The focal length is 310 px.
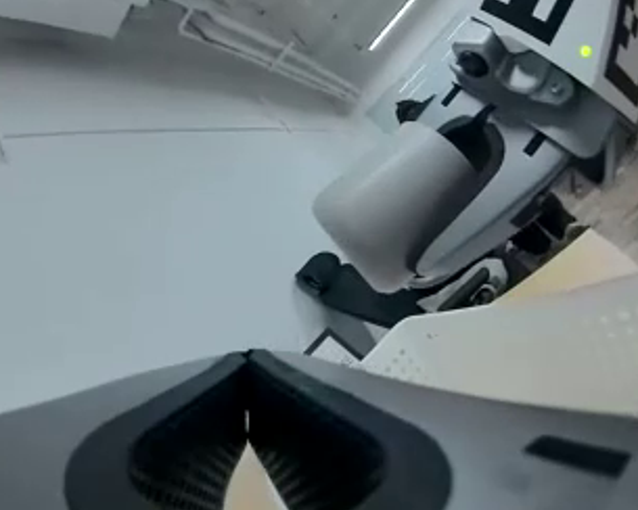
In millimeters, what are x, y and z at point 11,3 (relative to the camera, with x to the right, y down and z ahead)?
(-1411, -1180, 731)

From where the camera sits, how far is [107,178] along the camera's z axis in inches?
42.80

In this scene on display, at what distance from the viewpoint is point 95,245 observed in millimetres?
909

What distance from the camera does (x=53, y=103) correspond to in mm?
1019

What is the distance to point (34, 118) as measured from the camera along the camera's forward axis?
2.960ft

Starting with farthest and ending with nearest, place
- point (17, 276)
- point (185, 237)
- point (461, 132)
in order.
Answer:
point (185, 237)
point (17, 276)
point (461, 132)

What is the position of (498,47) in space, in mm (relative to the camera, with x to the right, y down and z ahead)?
(101, -103, 141)

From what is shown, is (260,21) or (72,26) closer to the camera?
(72,26)

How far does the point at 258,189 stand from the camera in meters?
1.956

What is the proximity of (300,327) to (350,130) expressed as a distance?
452.2 centimetres

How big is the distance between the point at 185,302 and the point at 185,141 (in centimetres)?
107.4

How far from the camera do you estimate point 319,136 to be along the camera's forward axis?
148.22 inches

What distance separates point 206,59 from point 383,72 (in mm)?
4227

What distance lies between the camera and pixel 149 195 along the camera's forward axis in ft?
4.028

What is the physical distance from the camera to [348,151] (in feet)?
14.039

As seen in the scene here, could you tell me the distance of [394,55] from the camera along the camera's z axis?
5592 millimetres

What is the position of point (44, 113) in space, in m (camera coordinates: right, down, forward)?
(-1.192, -0.600, 0.958)

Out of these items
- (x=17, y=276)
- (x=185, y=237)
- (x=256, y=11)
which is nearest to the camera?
(x=17, y=276)

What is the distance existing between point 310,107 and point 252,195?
10.636ft

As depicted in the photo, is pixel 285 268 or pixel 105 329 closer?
pixel 105 329

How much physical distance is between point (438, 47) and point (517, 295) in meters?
6.420

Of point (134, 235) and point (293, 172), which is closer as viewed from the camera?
point (134, 235)

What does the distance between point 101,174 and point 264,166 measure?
1305 mm
